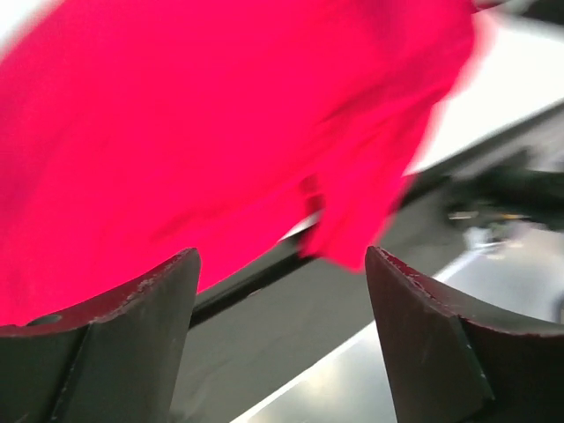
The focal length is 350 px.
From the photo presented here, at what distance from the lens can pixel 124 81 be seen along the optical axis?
25.0 cm

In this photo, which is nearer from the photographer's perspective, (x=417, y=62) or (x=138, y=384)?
(x=138, y=384)

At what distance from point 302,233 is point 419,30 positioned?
255mm

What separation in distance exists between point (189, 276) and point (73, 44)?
7.87 inches

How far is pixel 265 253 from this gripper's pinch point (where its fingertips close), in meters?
0.191

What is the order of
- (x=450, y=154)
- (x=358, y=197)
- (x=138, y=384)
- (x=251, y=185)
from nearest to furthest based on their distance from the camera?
1. (x=138, y=384)
2. (x=251, y=185)
3. (x=358, y=197)
4. (x=450, y=154)

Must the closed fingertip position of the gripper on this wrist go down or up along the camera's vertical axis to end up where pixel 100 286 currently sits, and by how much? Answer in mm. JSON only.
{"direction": "down", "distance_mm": 43}

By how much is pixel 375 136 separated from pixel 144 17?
242 millimetres

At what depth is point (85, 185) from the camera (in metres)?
0.250

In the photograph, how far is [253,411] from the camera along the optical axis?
0.358 metres

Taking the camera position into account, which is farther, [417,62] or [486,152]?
[486,152]

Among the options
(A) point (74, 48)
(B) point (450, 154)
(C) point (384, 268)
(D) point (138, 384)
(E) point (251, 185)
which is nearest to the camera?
(D) point (138, 384)

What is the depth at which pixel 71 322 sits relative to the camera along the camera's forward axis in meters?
0.069

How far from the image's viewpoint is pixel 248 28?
0.285m

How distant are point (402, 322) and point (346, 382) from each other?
36.0 cm

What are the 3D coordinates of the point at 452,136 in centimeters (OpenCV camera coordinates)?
(21.7, -9.5, 43.8)

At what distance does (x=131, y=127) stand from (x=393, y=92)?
268 mm

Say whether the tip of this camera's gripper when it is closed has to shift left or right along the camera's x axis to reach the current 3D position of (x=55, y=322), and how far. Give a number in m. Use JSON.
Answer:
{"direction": "left", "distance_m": 0.045}

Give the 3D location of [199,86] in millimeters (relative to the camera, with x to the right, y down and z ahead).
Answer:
(-68, -100, 275)

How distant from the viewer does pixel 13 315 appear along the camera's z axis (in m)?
0.244

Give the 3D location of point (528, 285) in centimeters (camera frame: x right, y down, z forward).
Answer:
(43.3, 13.4, 59.7)

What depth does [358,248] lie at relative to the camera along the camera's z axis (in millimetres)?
384

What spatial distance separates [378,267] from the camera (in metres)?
0.131

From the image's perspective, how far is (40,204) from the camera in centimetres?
23.9

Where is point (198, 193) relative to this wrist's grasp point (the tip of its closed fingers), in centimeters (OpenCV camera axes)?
(-7.0, -3.2, 14.2)

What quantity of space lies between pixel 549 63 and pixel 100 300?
66.5 centimetres
